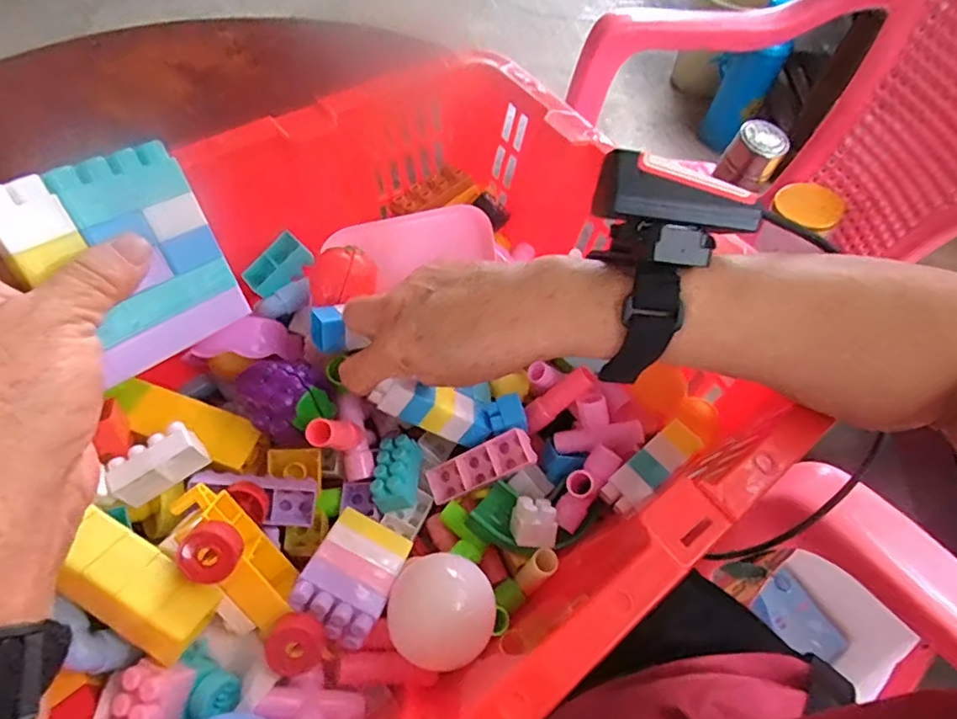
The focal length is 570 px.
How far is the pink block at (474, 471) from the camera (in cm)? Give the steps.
Endpoints: (430, 490), (531, 443)
Physical span ≈ 7.3 cm
Span in the image = √((531 - 430)² + (490 - 443)²) = 111 px
Distance = focal length · physical span / span in the image = 570 · 7.3 / 111 = 37.5 cm
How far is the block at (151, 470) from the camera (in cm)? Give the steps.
Endpoints: (108, 494), (198, 439)
Physical span ≈ 6.1 cm
Span in the image = √((198 - 108)² + (494 - 439)²) = 105 px
Distance = focal length · physical span / span in the image = 570 · 6.1 / 105 = 33.1 cm
